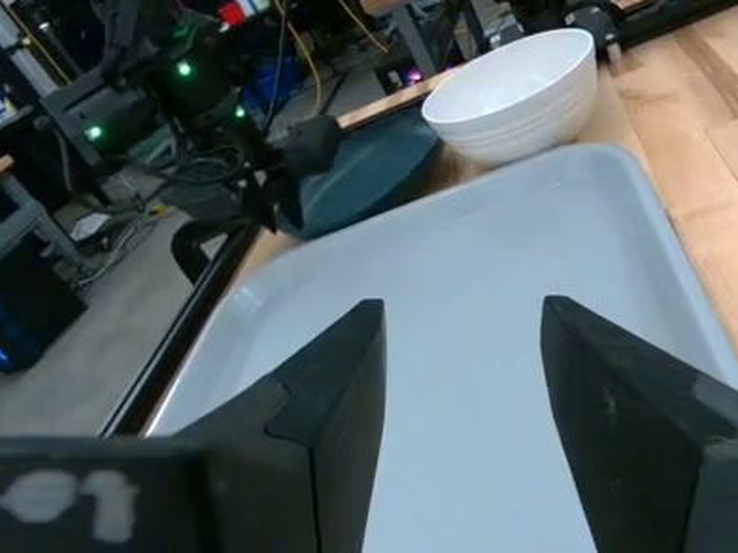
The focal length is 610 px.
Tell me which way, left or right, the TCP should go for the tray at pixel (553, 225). Right.
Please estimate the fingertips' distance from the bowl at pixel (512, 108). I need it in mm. 381 mm.
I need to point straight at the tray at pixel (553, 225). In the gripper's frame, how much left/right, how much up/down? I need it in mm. Right: 88 mm, then down: 96 mm.
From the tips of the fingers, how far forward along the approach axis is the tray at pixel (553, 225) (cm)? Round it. 31 cm.
